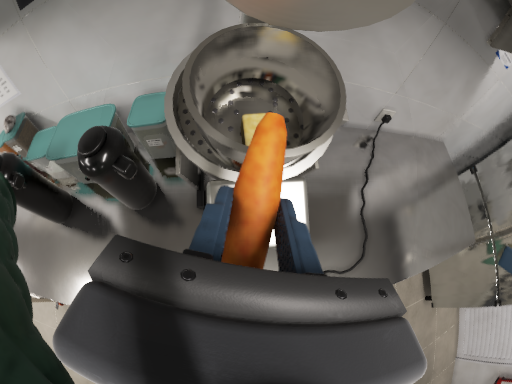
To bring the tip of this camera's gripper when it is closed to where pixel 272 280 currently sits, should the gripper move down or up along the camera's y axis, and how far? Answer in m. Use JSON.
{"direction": "down", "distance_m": 0.019}

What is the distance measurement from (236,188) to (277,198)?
28 millimetres

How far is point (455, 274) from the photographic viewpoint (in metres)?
1.018

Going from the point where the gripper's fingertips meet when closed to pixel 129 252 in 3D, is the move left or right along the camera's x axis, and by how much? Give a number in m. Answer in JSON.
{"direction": "left", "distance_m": 0.038}

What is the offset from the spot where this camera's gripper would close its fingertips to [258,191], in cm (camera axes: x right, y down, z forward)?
(0.3, -0.9, -2.4)

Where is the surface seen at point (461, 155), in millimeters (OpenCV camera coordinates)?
(1811, -322, 1145)

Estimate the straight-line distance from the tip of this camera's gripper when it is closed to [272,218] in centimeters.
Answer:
2.2

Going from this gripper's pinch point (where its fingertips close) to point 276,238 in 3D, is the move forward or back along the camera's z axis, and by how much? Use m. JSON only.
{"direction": "back", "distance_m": 0.021}

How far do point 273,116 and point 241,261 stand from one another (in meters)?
0.100

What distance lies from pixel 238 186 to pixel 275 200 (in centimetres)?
2.6

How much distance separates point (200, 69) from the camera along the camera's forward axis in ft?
0.720

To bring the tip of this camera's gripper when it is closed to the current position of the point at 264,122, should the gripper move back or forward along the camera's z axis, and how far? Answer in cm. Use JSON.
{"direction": "back", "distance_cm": 1.9}

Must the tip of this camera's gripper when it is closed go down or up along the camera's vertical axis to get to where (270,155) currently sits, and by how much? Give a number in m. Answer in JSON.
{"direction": "up", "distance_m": 0.032}

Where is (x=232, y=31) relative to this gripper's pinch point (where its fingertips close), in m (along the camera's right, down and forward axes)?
(-0.028, -0.210, 0.050)

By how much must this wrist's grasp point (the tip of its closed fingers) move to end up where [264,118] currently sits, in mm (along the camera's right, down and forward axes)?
(7, -59, -17)

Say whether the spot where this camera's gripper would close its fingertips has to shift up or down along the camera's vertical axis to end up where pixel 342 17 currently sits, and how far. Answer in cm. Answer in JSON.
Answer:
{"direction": "up", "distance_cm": 12.2}

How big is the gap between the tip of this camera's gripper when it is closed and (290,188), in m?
0.188

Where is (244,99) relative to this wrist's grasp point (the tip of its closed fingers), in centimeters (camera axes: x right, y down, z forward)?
(-1.9, -17.1, 18.3)

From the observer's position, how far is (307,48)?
0.731 feet

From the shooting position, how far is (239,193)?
0.133 m
